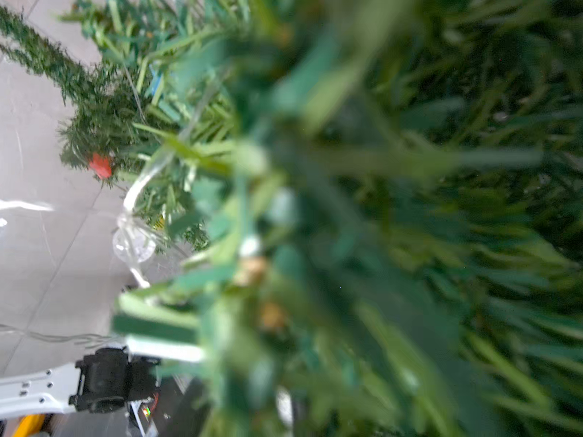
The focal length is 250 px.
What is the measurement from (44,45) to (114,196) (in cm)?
43.7

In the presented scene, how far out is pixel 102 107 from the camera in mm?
258

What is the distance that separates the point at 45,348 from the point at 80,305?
12.3 cm

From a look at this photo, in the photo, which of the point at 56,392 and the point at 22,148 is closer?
the point at 56,392

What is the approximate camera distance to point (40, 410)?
320 millimetres

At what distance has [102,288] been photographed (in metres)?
0.624

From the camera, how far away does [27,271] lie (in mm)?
493

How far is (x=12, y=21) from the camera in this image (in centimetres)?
20.6

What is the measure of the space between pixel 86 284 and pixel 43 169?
0.295m

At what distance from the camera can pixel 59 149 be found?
0.488 metres

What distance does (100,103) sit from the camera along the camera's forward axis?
0.847 feet

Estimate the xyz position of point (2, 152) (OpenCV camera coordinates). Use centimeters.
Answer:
(-58.9, -12.6, 42.2)

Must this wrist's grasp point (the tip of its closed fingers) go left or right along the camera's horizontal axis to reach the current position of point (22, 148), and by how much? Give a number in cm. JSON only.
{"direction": "left", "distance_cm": 55.4}

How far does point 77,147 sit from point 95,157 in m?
0.021

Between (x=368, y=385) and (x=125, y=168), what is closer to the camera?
(x=368, y=385)

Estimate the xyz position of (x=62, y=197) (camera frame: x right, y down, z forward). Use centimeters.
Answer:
(-54.4, -4.6, 51.1)

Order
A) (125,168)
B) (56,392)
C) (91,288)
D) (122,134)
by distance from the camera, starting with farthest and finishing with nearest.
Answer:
(91,288) > (56,392) > (125,168) > (122,134)

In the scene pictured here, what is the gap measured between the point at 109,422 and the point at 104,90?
1.063 feet

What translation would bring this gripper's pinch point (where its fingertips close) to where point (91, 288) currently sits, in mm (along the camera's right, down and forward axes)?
(-537, 129, 509)

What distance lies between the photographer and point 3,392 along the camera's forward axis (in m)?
0.299

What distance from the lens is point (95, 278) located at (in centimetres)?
60.6

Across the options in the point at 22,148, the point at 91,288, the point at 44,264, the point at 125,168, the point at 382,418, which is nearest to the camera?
the point at 382,418

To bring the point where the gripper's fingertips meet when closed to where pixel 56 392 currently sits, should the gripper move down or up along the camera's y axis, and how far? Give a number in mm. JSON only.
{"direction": "down", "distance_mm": 201}

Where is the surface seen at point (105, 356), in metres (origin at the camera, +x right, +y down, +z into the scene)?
(-0.321, 0.222, 0.380)

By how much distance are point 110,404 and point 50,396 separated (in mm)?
457

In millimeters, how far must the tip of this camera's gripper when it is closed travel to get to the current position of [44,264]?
720

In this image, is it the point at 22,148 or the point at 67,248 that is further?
the point at 67,248
